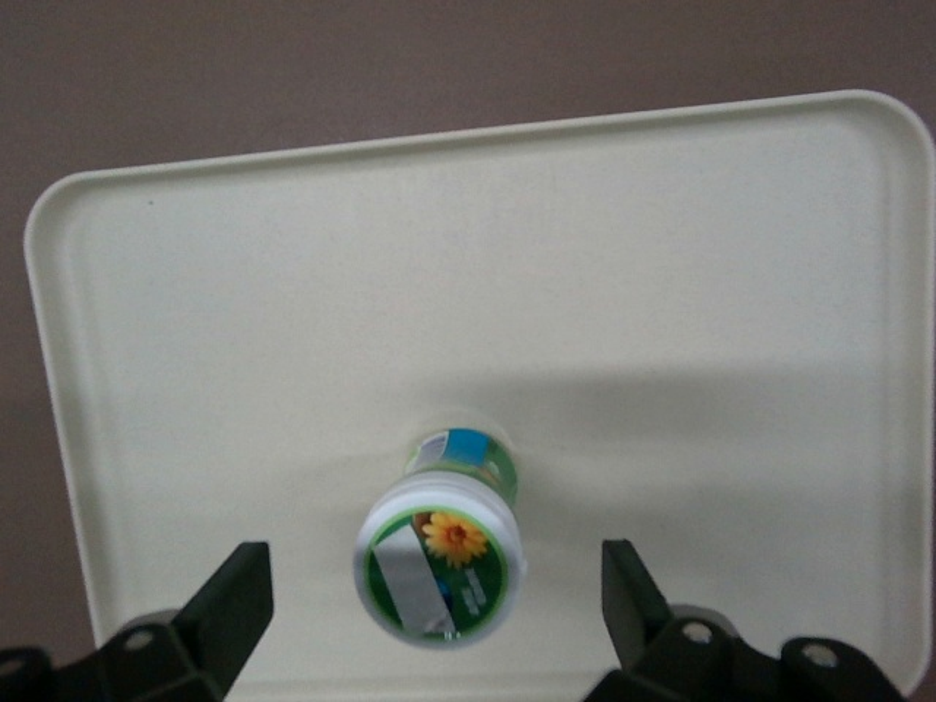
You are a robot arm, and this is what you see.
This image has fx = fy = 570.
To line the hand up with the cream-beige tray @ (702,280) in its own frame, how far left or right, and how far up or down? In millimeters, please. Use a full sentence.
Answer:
The in-plane displacement from the gripper axis to the cream-beige tray @ (702,280) amounts to 107 mm to the right and 72 mm up.
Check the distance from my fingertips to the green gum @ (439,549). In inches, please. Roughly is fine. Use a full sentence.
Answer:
The green gum @ (439,549) is located 1 in from the end effector's fingertips.
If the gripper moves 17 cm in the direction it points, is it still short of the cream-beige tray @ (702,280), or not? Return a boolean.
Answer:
False
